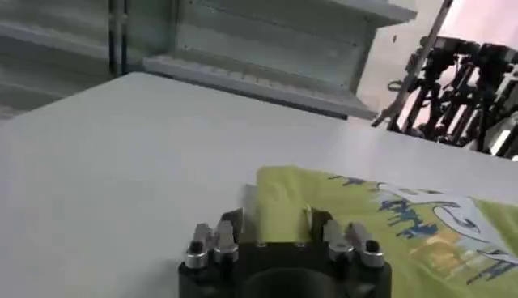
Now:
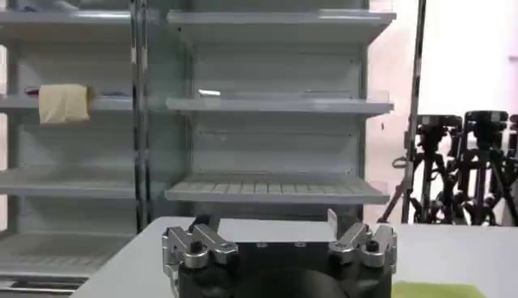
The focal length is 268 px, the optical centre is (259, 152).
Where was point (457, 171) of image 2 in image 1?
[449, 103]
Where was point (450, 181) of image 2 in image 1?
[438, 112]
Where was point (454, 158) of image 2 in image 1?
[453, 88]
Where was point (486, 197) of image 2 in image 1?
[461, 136]
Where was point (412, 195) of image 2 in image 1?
[396, 121]
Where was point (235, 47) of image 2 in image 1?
out of view
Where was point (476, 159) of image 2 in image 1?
[470, 96]
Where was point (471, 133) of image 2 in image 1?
[477, 68]
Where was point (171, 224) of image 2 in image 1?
[148, 81]
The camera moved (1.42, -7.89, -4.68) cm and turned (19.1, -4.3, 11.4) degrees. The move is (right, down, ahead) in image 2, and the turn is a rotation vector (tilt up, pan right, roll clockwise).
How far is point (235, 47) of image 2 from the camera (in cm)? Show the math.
Match in image 1: out of view, so can't triangulate
Depth ≈ 138.7 cm
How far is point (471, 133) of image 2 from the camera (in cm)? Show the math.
Match in image 1: (477, 68)
Lens distortion: small
With the camera's turn undone = (477, 68) rotated by (-19.1, 4.3, -11.4) degrees = (482, 115)
Parallax in y = 115 − 133 = -18 px
Pixels from centre = 115 − 152 = -37 px
Depth = (focal length × move down − pixels from centre × move ahead) ÷ parallax = (268 × (-7.89) − (-37) × (-4.68)) ÷ (-18) = (-2114.52 − 173.16) ÷ (-18) = -2287.68 ÷ (-18) = 127.1 cm
